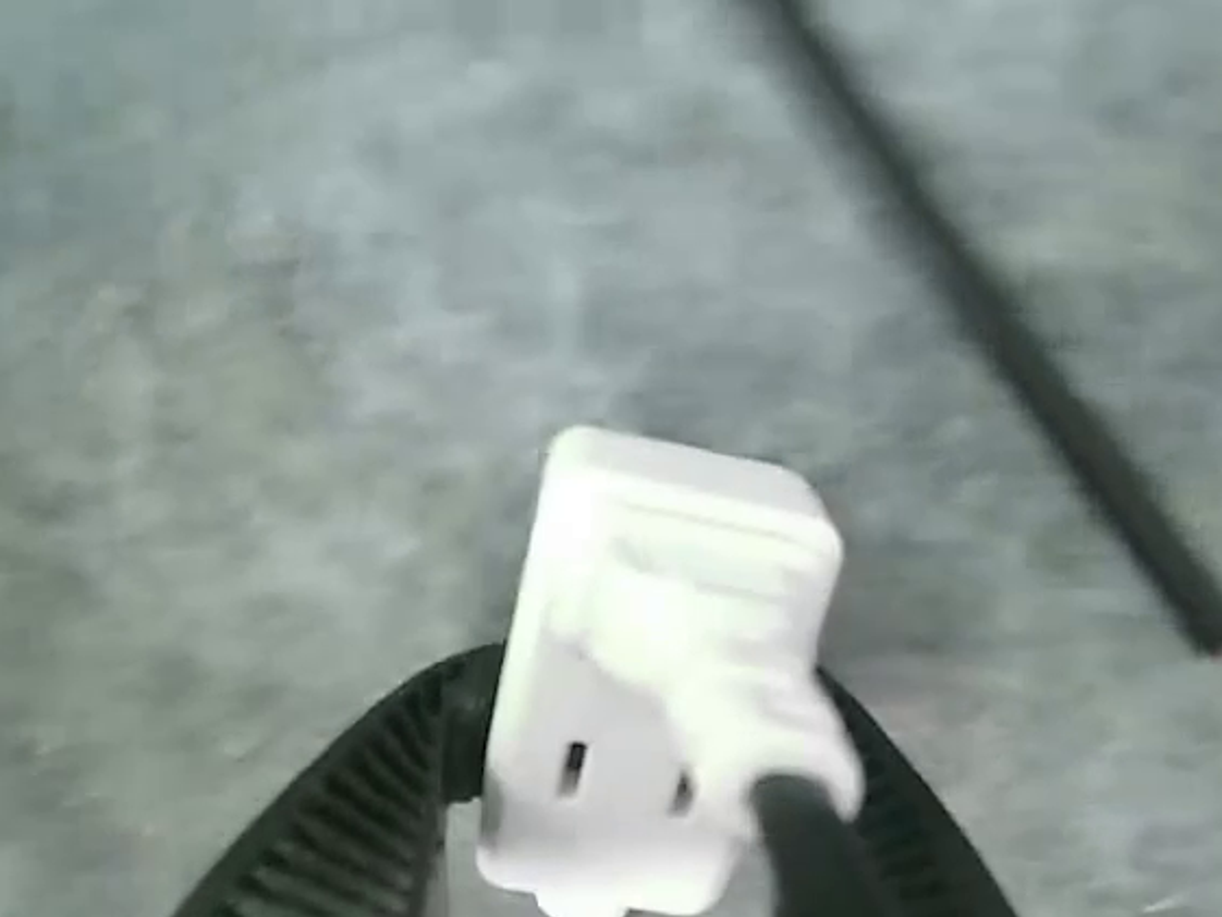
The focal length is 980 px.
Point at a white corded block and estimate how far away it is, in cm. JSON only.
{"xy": [682, 565], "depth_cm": 9.5}
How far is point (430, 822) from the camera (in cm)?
9.5
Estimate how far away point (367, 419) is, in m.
0.109
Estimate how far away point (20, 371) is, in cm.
10.8
